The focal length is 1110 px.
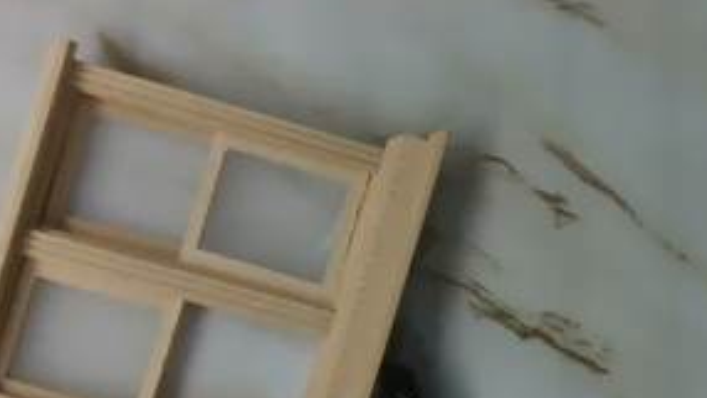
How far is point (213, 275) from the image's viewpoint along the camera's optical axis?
41.9 cm

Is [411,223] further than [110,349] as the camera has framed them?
No

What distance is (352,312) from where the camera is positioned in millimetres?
407

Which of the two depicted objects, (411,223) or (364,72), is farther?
(364,72)

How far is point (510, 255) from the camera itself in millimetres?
422

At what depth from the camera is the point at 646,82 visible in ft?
1.37

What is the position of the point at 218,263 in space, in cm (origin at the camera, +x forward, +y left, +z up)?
(42.4, 5.0, -2.4)

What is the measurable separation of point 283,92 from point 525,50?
9.4 cm

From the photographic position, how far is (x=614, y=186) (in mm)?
419

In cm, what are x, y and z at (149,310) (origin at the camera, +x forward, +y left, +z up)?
(42.9, 7.6, -4.2)

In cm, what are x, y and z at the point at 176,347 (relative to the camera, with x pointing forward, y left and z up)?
(42.9, 6.6, -5.6)

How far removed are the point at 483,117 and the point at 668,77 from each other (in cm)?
7.3

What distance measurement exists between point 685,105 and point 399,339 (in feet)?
0.47

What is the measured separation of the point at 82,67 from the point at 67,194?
4.8 centimetres

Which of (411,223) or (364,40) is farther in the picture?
(364,40)

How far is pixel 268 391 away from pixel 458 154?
0.12 meters

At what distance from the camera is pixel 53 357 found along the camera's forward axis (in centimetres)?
43.1

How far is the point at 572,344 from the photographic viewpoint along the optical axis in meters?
0.42

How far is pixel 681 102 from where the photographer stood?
417 mm

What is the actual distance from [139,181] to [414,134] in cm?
10.5

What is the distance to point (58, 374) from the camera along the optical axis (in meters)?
0.43
